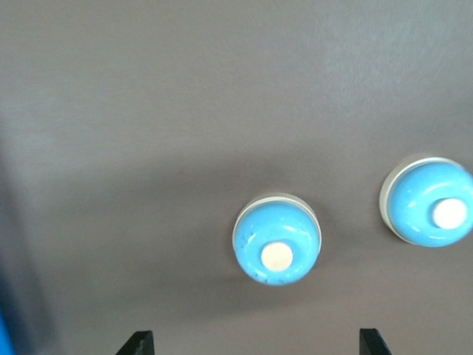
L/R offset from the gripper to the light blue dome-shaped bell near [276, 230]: 0.9 cm to the right
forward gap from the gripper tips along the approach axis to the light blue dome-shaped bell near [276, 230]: 5.5 cm
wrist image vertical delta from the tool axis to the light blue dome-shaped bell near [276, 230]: 4.0 cm up
